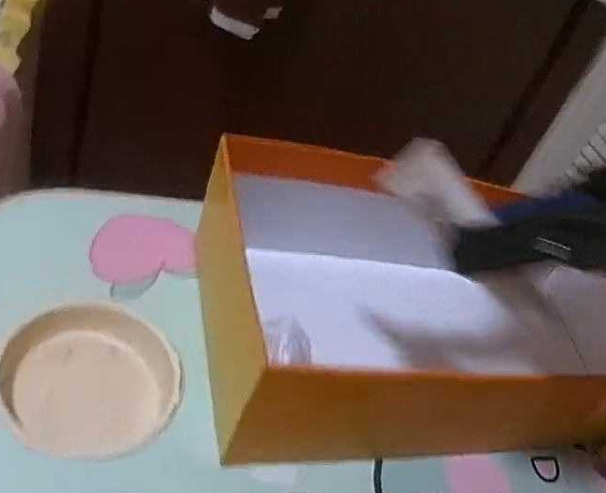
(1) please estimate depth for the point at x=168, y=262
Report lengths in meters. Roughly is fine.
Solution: Around 0.27 meters.
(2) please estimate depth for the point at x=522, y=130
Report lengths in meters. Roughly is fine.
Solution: Around 0.92 meters.
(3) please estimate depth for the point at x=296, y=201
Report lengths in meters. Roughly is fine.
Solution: Around 0.27 meters.
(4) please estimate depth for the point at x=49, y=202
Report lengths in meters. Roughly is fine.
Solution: Around 0.28 meters.
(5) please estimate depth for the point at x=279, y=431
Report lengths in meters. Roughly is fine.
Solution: Around 0.19 meters.
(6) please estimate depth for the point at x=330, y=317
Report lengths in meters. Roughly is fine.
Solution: Around 0.27 meters.
